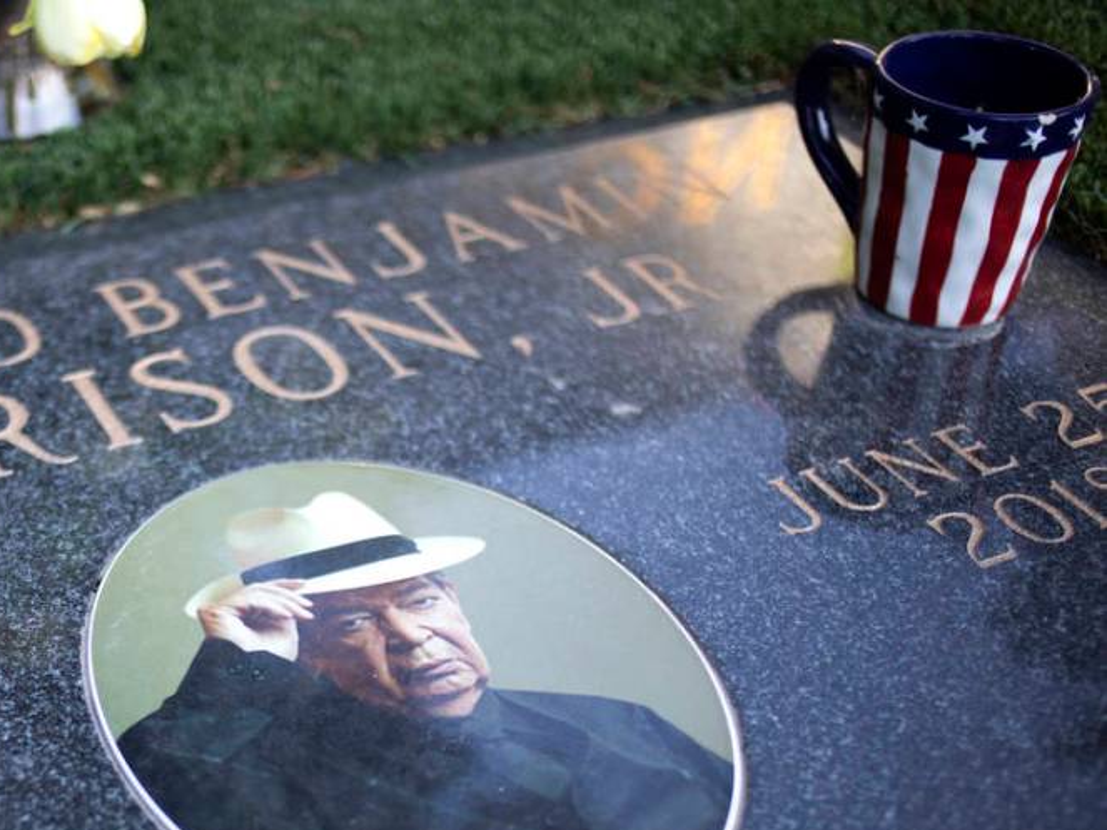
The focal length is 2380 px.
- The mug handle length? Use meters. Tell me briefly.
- It's about 0.077 m long.
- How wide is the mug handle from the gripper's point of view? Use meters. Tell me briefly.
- Close to 0.028 m.
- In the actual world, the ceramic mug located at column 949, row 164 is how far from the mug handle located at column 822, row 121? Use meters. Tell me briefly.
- The distance is about 0.088 m.
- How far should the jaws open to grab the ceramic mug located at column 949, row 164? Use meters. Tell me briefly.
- The ceramic mug located at column 949, row 164: about 0.099 m.
